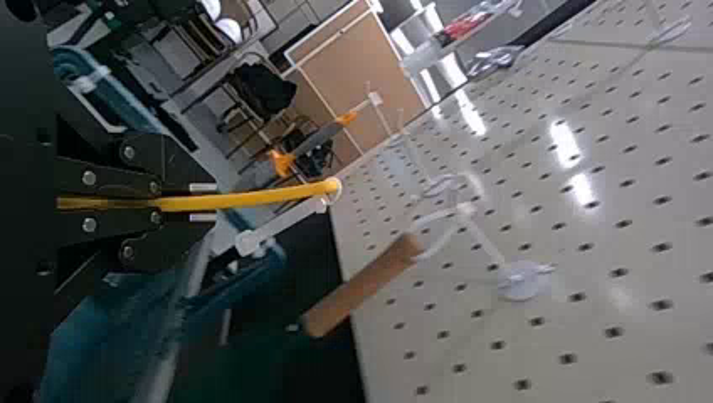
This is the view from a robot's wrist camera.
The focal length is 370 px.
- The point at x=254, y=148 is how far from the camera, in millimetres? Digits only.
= 3398
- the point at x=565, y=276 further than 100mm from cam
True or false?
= true
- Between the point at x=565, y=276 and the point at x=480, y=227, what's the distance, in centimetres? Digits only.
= 8.9
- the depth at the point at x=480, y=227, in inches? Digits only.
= 12.6
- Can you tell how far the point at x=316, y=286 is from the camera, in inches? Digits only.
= 20.6
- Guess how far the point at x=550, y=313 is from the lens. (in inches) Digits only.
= 9.1
